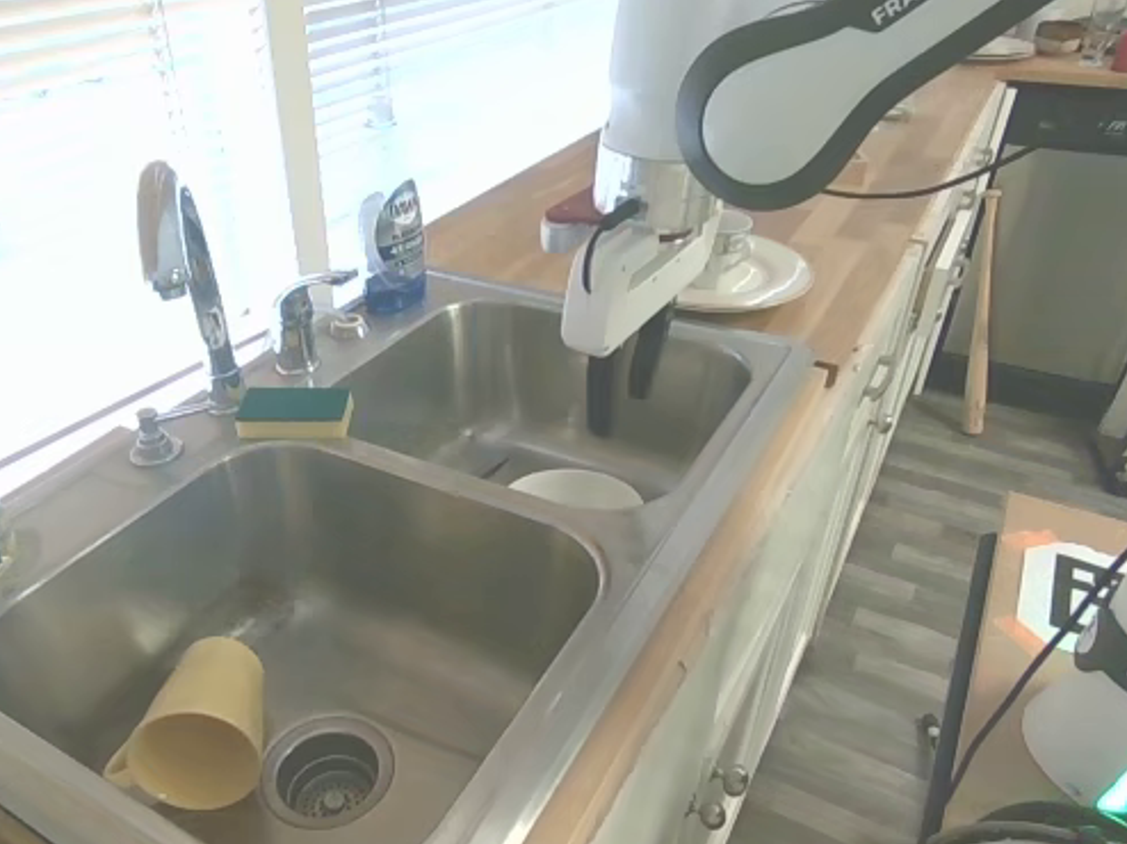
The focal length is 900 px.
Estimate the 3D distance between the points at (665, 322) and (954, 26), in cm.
32.9
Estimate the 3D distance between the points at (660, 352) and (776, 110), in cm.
30.1
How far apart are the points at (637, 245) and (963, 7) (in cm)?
23.0
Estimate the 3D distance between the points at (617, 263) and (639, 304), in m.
0.07
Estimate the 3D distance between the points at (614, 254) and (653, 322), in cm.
16.2
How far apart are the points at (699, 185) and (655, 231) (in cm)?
4.2
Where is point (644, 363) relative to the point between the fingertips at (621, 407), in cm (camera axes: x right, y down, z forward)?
2.2, -3.8, 1.4
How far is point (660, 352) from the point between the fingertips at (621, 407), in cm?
5.6
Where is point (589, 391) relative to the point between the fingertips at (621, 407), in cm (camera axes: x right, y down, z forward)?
-3.5, -1.0, -5.4
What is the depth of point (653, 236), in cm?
62.9
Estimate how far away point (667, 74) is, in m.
0.57
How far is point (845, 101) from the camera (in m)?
0.46
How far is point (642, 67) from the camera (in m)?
0.57
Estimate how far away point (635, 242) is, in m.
0.61
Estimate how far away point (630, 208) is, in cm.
61.4
